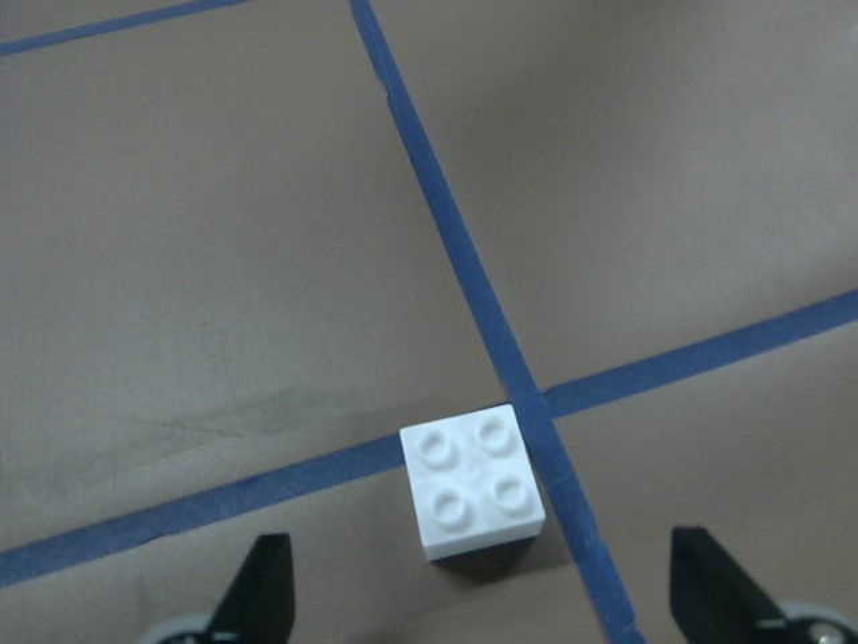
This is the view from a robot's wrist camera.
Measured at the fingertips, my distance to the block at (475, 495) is 1.4 cm.
